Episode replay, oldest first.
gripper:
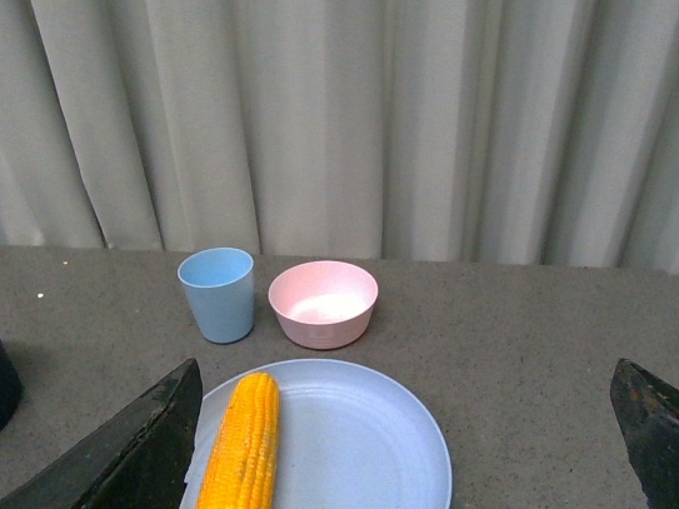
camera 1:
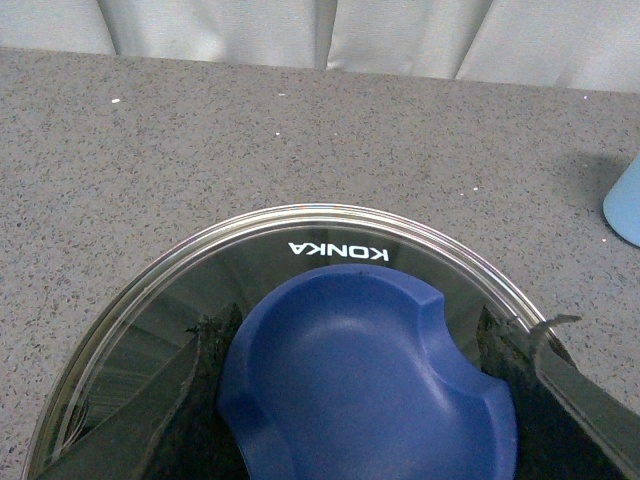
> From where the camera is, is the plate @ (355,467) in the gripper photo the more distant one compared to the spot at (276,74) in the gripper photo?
Nope
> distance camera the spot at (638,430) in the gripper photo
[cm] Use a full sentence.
The spot at (638,430) in the gripper photo appears at a camera distance of 8.9 centimetres.
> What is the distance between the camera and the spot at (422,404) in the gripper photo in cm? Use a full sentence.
The range from the camera to the spot at (422,404) in the gripper photo is 41.4 centimetres.
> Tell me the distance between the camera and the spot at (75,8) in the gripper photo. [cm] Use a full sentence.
The depth of the spot at (75,8) in the gripper photo is 54.7 centimetres.
